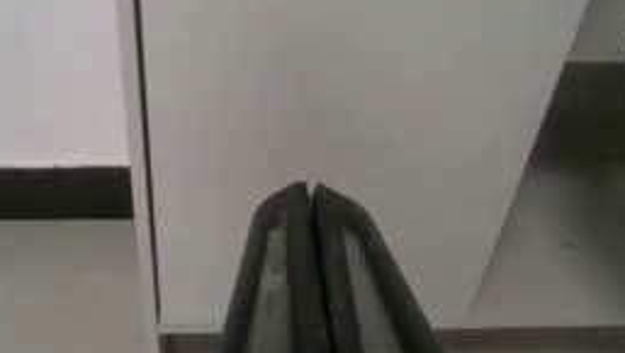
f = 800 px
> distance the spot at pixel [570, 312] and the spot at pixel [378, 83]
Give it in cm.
The distance is about 28.7 cm.
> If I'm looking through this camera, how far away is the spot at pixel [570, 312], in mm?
Approximately 604 mm.
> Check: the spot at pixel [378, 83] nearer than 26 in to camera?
yes
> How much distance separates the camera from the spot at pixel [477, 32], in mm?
Approximately 405 mm.
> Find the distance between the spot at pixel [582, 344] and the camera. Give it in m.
I'd estimate 0.716 m.
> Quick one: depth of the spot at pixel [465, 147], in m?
Depth: 0.454 m.
